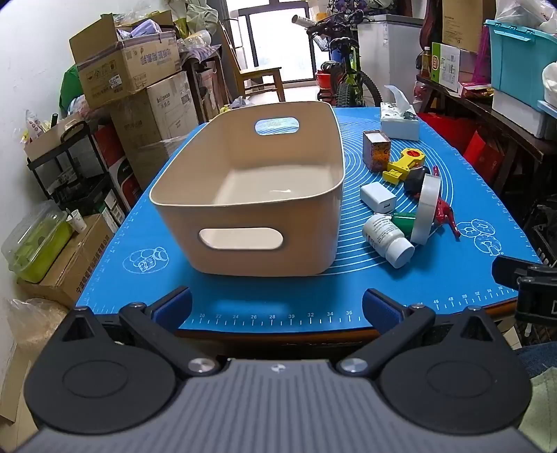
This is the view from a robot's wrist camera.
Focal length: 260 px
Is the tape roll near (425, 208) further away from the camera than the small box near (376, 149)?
nope

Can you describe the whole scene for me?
A table with a blue covering holds a large beige bin on one side and a cluster of small objects on the other. Two dark gripper fingers reach in from the bottom of the view. Around the table are cardboard boxes, shelves, a wooden chair and a bicycle.

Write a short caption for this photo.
A beige plastic bin and a group of small items sit on a blue-covered table in a cluttered room.

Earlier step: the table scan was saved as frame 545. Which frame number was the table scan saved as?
The table scan was saved as frame 545.

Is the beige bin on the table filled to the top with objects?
No, it looks empty.

